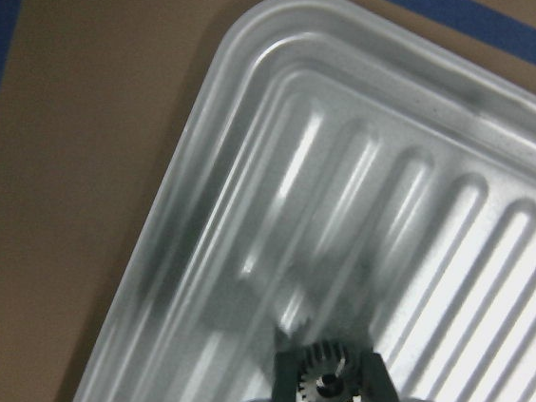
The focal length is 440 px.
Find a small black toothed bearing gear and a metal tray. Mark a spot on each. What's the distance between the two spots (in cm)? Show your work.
Small black toothed bearing gear: pixel (328, 366), depth ≈ 14.3 cm
Metal tray: pixel (366, 190), depth ≈ 14.4 cm
Difference in the image plane ≈ 5.8 cm
Depth difference = 14.4 − 14.3 = 0.1 cm
Straight-line distance = √(difference in the image plane² + depth difference²) = √(5.8² + 0.1²) = 5.8 cm
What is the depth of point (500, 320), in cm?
15.3
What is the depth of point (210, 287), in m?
0.150
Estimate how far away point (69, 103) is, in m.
0.140
